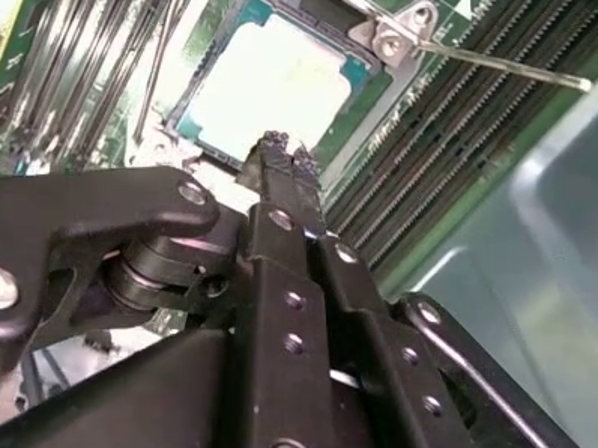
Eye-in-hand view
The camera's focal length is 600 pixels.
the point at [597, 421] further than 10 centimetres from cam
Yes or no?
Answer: yes
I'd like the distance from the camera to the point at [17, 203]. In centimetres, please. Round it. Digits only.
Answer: 8
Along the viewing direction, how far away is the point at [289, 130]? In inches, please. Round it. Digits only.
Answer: 8
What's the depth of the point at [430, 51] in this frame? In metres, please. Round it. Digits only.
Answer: 0.19
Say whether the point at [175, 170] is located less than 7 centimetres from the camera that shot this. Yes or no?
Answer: no
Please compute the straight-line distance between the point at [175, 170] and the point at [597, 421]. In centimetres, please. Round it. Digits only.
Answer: 12
